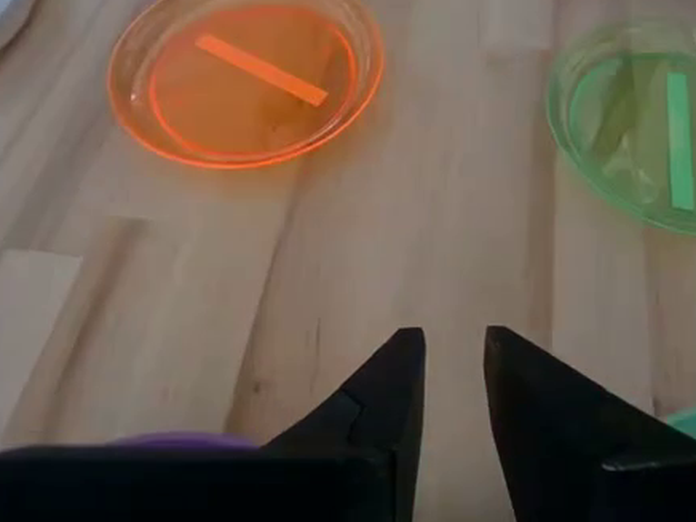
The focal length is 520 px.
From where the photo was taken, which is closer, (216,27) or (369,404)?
(369,404)

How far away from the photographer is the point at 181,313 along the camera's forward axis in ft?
0.86

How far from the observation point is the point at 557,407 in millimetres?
67

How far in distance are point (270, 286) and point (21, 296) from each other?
12.1cm

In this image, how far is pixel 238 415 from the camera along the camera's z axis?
0.24m

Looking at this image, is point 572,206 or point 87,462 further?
point 572,206

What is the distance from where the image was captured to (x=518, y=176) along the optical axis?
27.8 cm

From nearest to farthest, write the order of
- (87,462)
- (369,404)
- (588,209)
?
(87,462)
(369,404)
(588,209)

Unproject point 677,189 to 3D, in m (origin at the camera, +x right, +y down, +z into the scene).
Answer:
(0.182, -0.040, 0.264)

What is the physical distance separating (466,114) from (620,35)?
12.6cm

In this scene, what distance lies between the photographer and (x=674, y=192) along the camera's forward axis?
0.26 meters

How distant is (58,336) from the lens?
0.857ft

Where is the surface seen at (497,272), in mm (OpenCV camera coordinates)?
(76, 6, 255)

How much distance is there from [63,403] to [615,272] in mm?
269

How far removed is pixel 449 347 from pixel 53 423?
0.586 feet

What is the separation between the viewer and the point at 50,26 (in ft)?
1.19

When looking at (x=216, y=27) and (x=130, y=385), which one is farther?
(x=216, y=27)

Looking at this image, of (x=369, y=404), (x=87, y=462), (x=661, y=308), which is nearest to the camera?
(x=87, y=462)

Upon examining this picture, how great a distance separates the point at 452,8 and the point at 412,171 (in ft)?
0.45

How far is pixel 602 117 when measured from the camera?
0.29 metres

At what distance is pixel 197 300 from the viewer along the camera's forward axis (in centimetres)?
26.3

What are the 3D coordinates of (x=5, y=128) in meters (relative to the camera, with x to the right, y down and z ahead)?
(-0.195, -0.076, 0.323)

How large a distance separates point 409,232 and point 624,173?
0.418ft
